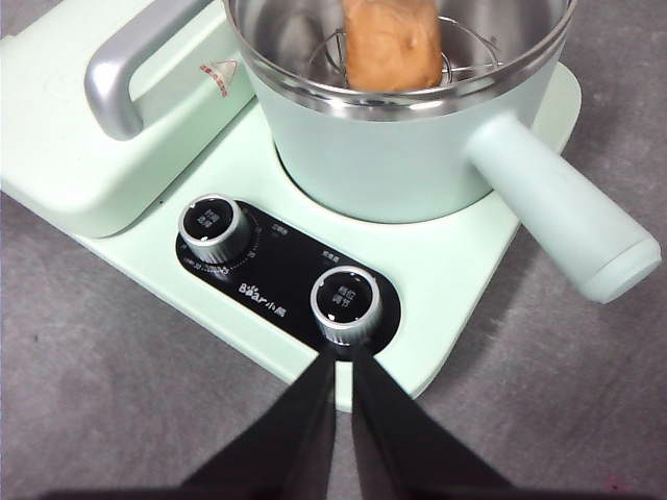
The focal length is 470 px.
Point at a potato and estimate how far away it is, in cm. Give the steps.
Position in the image: (391, 41)
Endpoints: (346, 45), (440, 45)
Size in the image = 440 - 346 = 94 px
True size ≈ 4.5 cm
Depth = focal length · true size / size in the image = 470 · 4.5 / 94 = 22.5 cm
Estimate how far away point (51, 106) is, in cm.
28.2
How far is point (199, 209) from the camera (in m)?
0.253
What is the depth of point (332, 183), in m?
0.242
